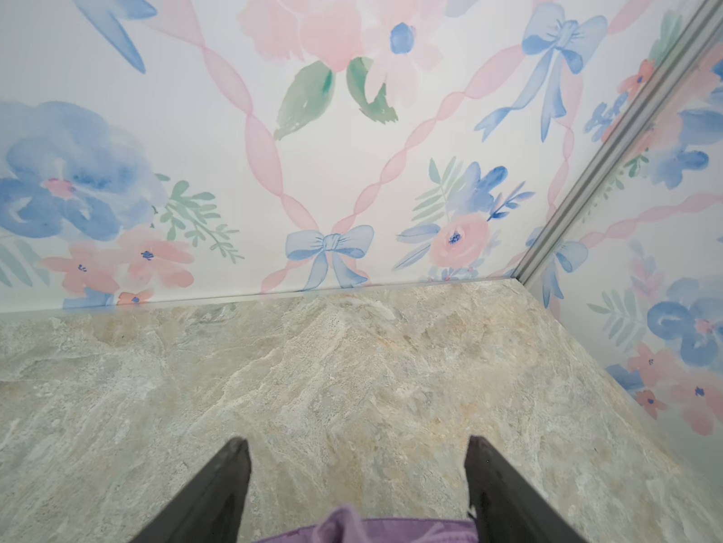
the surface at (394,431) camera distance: 35.5 cm
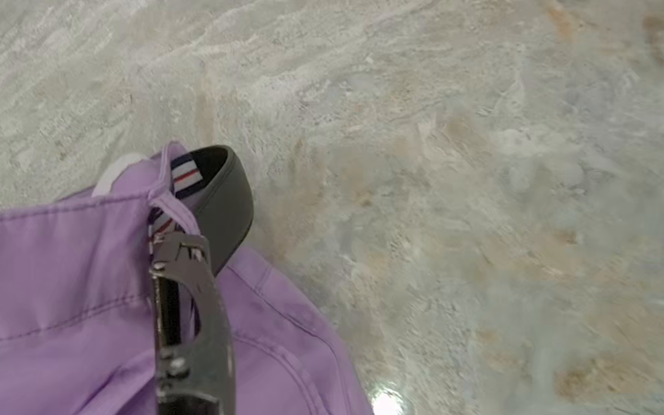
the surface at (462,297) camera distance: 25.2 cm
